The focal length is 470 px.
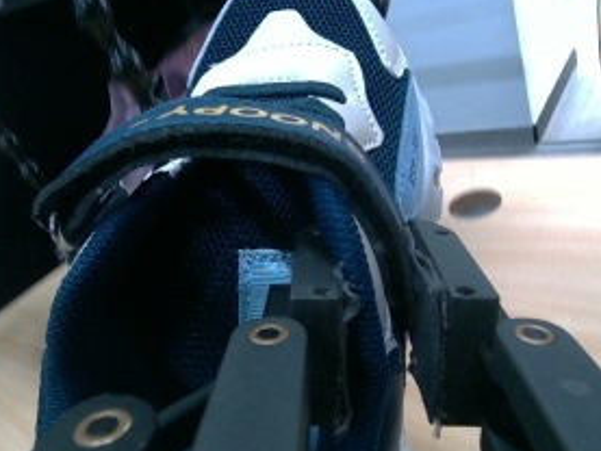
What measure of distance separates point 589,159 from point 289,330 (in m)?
0.45

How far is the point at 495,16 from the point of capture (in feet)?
4.92

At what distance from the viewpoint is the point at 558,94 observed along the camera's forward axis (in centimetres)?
185.9

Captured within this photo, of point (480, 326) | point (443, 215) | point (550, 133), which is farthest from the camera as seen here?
point (550, 133)

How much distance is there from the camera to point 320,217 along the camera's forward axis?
0.09m

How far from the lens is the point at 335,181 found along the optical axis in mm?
86

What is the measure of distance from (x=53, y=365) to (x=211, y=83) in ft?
0.25

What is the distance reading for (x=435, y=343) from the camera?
0.250ft

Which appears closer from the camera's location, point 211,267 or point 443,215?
point 211,267

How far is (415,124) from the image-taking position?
0.14m

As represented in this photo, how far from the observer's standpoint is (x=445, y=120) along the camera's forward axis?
1821 millimetres

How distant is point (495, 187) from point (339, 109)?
37.2 cm

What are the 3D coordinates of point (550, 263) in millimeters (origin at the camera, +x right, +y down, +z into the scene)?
(185, 28, 336)

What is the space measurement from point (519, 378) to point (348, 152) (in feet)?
0.15

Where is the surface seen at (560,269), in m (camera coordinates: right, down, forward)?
(0.188, 0.032, 0.327)

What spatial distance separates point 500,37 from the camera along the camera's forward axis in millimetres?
1537

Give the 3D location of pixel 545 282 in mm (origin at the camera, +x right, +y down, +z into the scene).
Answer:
(174, 41, 323)

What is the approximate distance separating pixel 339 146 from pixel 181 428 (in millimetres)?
51

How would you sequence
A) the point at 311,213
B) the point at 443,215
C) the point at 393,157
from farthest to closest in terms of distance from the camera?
the point at 443,215, the point at 393,157, the point at 311,213

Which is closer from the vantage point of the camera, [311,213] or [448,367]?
[448,367]

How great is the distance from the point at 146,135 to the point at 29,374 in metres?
0.51

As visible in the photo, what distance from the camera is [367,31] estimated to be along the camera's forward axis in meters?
0.14

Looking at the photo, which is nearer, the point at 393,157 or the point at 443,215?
the point at 393,157
